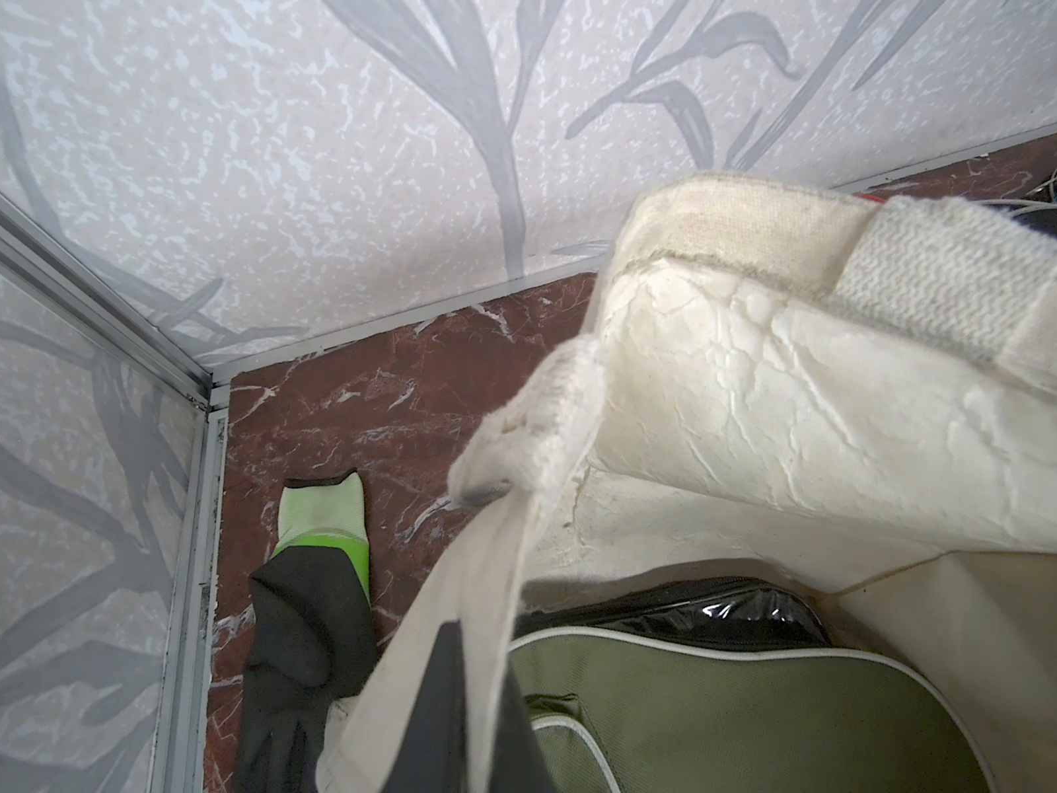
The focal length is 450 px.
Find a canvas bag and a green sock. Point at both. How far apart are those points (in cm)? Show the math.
Canvas bag: at (818, 403), depth ≈ 14.9 cm
Green sock: at (320, 510), depth ≈ 38.9 cm
Offset across the image ≈ 26.4 cm
Depth offset = 38.9 - 14.9 = 24.0 cm
Distance = sqrt(offset across the image^2 + depth offset^2) = sqrt(26.4^2 + 24.0^2) = 35.7 cm
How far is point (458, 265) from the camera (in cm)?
48.0
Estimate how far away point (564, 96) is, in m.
0.365
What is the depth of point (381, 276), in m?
0.472
